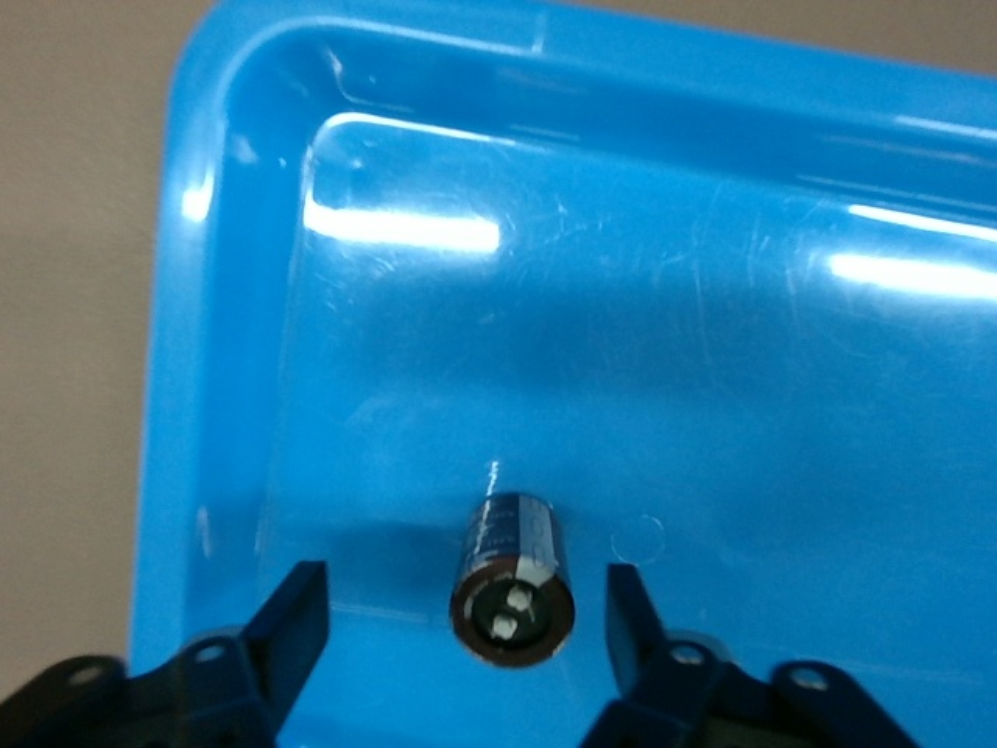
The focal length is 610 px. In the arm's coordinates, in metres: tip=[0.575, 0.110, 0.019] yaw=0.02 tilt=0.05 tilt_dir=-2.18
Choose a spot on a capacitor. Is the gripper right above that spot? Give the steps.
Capacitor: at (513, 582)
Spot straight below the gripper: (465, 609)
Error right in the image ≈ 0.013 m
Error up in the image ≈ 0.018 m
Image right, in the arm's axes = (cos(yaw), sin(yaw)) = (cos(0.02), sin(0.02)) = (1.000, 0.020)
Image up, in the arm's axes = (-sin(yaw), cos(yaw)) = (-0.020, 1.000)
Move = error right * image right + error up * image up = 0.013 * (1.000, 0.020) + 0.018 * (-0.020, 1.000) = (0.013, 0.018) m
Target = tip + move = (0.575, 0.110) + (0.013, 0.018) = (0.588, 0.128) m
Length of the move = sqrt(0.013^2 + 0.018^2) = 0.022 m
Lined up (within 0.02 m)? 0.022 >= 0.02, so no
